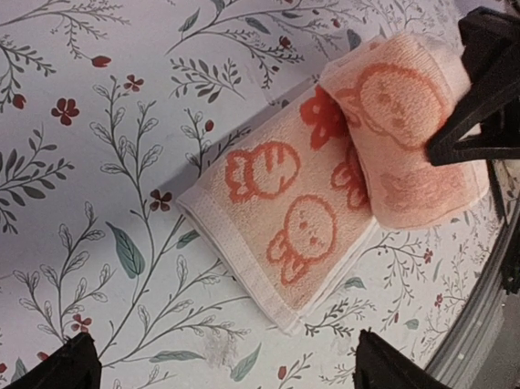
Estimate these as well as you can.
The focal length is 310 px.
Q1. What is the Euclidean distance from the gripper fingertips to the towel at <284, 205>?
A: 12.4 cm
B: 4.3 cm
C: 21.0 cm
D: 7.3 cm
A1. A

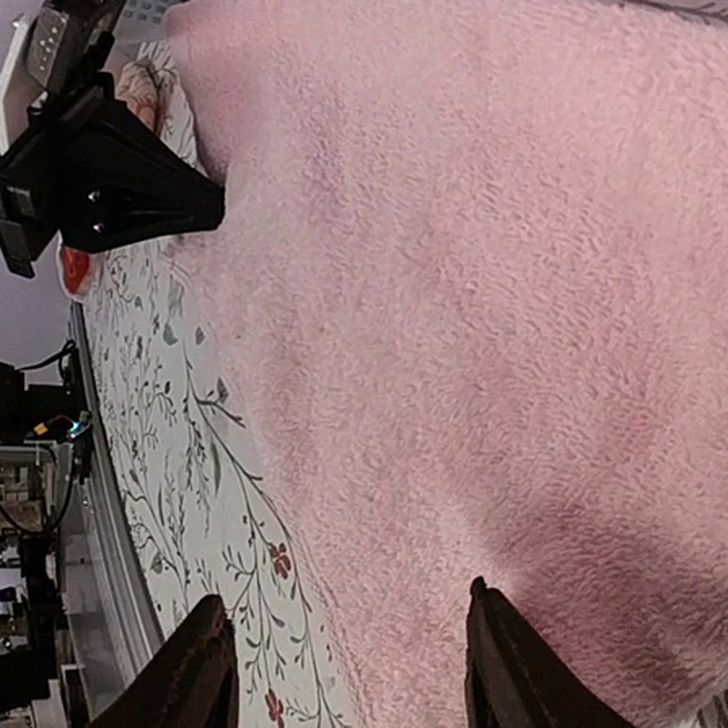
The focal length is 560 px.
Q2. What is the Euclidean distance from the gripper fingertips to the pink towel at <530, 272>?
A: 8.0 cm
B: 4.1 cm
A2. A

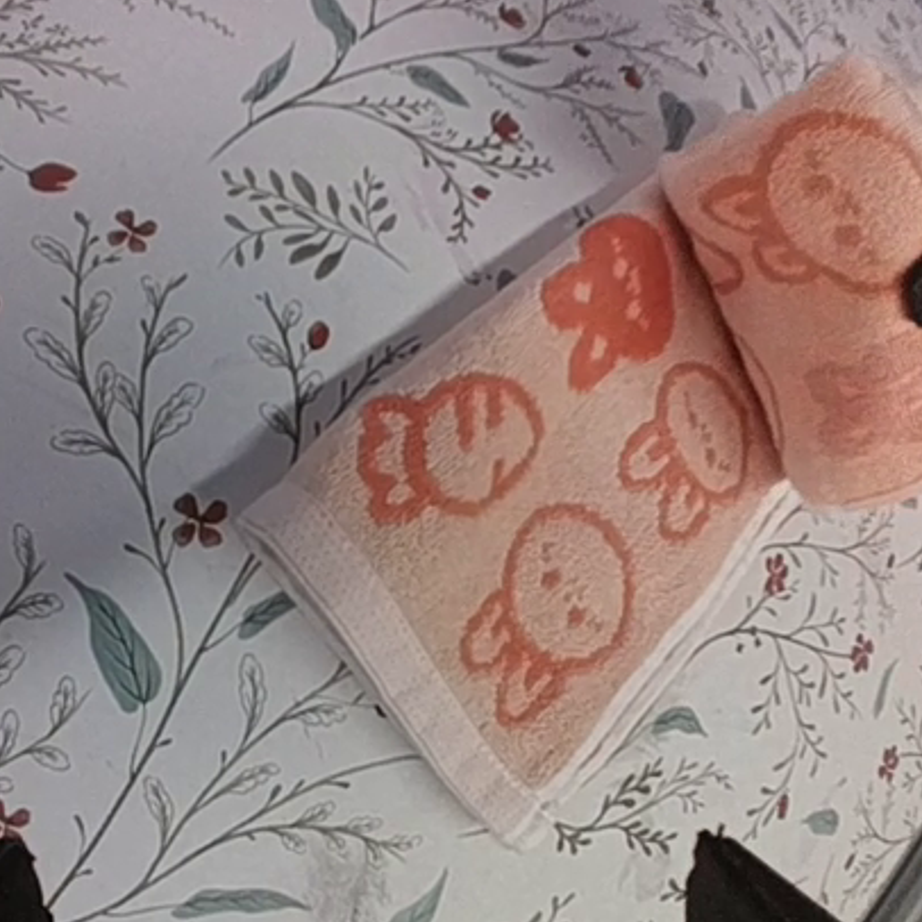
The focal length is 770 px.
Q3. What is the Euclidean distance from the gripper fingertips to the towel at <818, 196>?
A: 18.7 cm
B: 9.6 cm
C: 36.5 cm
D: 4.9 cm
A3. A

